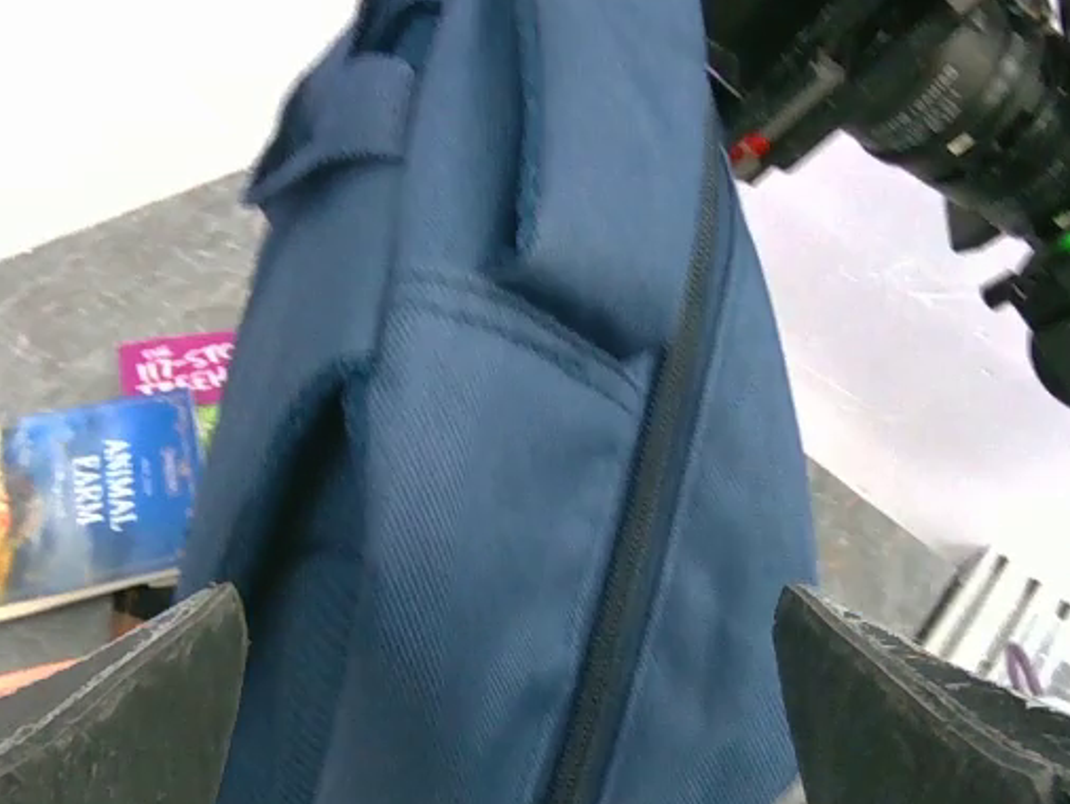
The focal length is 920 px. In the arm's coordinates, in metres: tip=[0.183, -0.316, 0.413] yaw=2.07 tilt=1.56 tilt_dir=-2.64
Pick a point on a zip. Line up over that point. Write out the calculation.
Zip: at (610, 661)
Where the gripper would land: (490, 656)
Offset right in the image: about 0.030 m
Offset up in the image: about 0.012 m
Image right, in the arm's axes = (cos(yaw), sin(yaw)) = (cos(2.07), sin(2.07)) = (-0.479, 0.878)
Image up, in the arm's axes = (-sin(yaw), cos(yaw)) = (-0.878, -0.479)
Move = offset right * image right + offset up * image up = 0.030 * (-0.479, 0.878) + 0.012 * (-0.878, -0.479) = (-0.025, 0.021) m
New position = tip + move = (0.183, -0.316) + (-0.025, 0.021) = (0.158, -0.295) m
Distance to move = sqrt((-0.025)^2 + 0.021^2) = 0.033 m
Already lined up (within 0.02 m)? 0.033 >= 0.02, so no
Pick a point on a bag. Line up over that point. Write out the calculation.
Bag: at (504, 525)
Where the gripper would land: (490, 656)
Offset right in the image: about 0.000 m
Offset up in the image: about 0.018 m
Image right, in the arm's axes = (cos(yaw), sin(yaw)) = (cos(2.07), sin(2.07)) = (-0.479, 0.878)
Image up, in the arm's axes = (-sin(yaw), cos(yaw)) = (-0.878, -0.479)
Move = offset right * image right + offset up * image up = 0.000 * (-0.479, 0.878) + 0.018 * (-0.878, -0.479) = (-0.016, -0.009) m
New position = tip + move = (0.183, -0.316) + (-0.016, -0.009) = (0.167, -0.325) m
Distance to move = sqrt((-0.016)^2 + (-0.009)^2) = 0.018 m
Already lined up (within 0.02 m)? 0.018 < 0.02, so yes
